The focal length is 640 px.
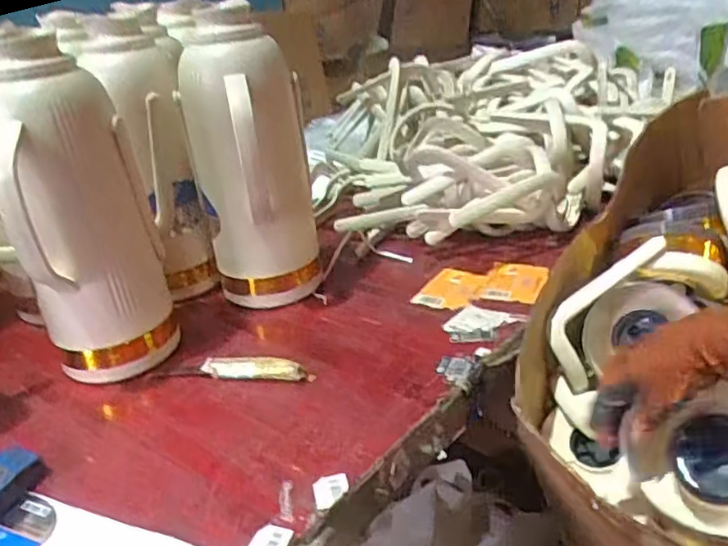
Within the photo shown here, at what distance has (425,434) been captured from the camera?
1.984 ft

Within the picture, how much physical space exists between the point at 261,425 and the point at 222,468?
0.198 ft

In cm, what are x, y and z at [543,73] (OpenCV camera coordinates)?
(31.4, -35.0, 112.2)

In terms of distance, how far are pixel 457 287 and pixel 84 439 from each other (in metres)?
0.452

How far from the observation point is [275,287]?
79.2 centimetres

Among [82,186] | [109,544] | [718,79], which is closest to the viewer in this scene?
[109,544]

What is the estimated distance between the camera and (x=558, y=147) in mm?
1001

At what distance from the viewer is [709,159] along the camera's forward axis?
83.7cm

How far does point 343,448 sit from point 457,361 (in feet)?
0.525

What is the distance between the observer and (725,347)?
0.442 metres

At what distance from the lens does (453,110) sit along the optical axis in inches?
39.96

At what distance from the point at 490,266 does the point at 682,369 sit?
15.44 inches

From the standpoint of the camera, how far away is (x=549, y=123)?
0.965 metres

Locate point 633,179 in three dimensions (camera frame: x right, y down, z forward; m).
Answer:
(0.348, -0.120, 0.828)

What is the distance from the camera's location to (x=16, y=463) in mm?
558

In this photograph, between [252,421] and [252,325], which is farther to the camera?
[252,325]

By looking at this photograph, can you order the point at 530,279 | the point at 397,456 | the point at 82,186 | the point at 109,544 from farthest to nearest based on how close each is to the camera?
the point at 530,279 > the point at 82,186 > the point at 397,456 > the point at 109,544

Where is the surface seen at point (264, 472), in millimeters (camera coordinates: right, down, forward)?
(-86, 172, 553)

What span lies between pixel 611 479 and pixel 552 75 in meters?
0.705

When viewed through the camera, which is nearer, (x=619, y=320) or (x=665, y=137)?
(x=619, y=320)

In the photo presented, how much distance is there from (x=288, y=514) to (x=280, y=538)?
0.077ft

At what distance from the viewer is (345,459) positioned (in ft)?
1.846

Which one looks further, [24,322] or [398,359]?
[24,322]
